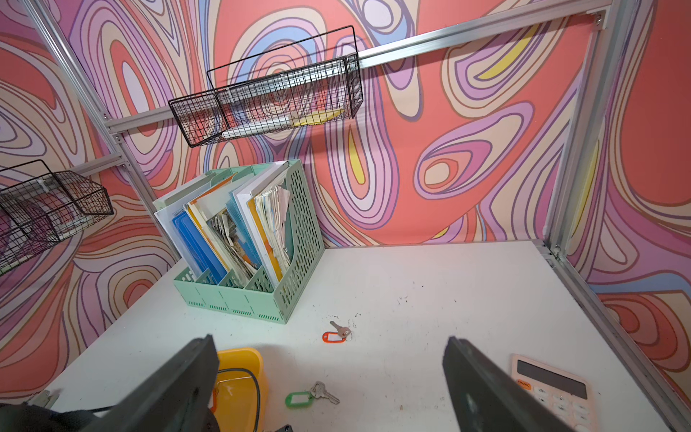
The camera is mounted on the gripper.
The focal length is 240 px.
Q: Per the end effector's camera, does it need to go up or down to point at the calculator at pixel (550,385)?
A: down
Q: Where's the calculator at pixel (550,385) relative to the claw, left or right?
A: right
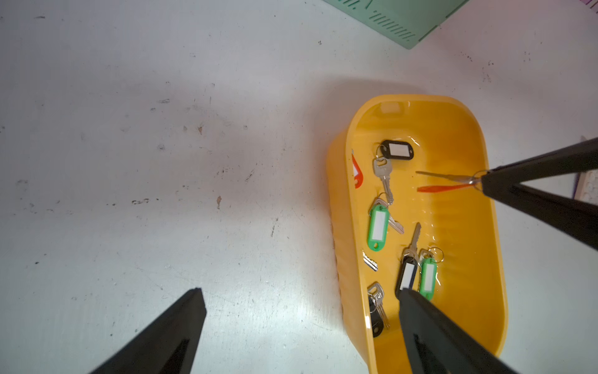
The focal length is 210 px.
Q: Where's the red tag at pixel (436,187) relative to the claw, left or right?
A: right
